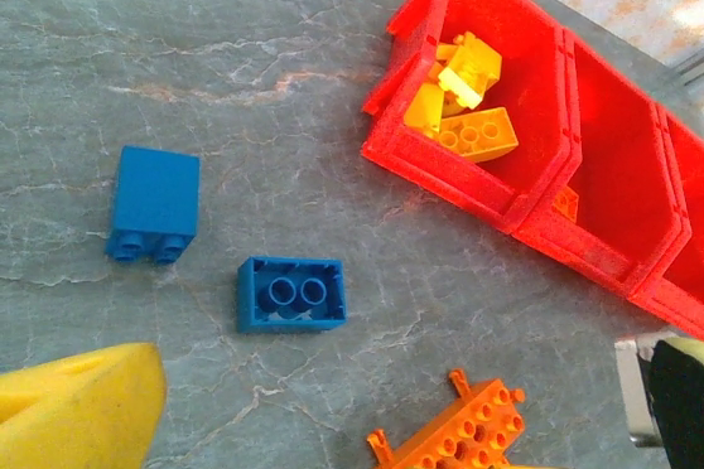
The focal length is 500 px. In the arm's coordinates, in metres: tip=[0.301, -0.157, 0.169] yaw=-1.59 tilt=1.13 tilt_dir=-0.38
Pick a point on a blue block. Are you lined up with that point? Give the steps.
Blue block: pixel (155, 209)
Going straight down, the gripper lands at: (182, 434)
Offset right in the picture ≈ -0.037 m
Offset up in the picture ≈ 0.079 m
Picture right, in the arm's axes = (cos(yaw), sin(yaw)) = (cos(-1.59), sin(-1.59)) = (-0.019, -1.000)
Picture up, in the arm's axes = (-sin(yaw), cos(yaw)) = (1.000, -0.019)
Move = offset right × picture right + offset up × picture up = -0.037 × (-0.019, -1.000) + 0.079 × (1.000, -0.019) = (0.080, 0.035) m
New position = tip + move = (0.301, -0.157) + (0.080, 0.035) = (0.381, -0.122) m
Distance to move = √(0.080² + 0.035²) = 0.087 m
Lined up (within 0.02 m)? 0.087 ≥ 0.02, so no
